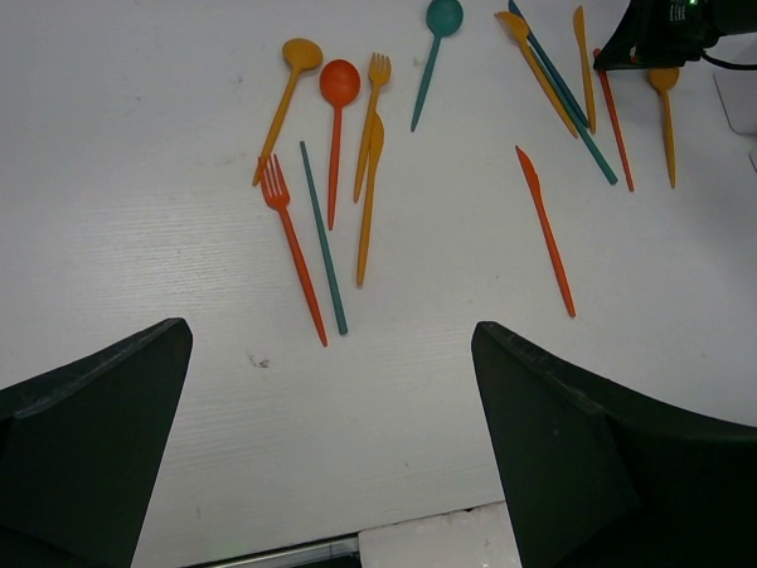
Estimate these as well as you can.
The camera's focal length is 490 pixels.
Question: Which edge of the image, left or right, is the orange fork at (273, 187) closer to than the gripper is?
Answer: Left.

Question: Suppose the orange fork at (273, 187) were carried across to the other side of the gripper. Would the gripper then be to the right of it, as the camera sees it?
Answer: No.

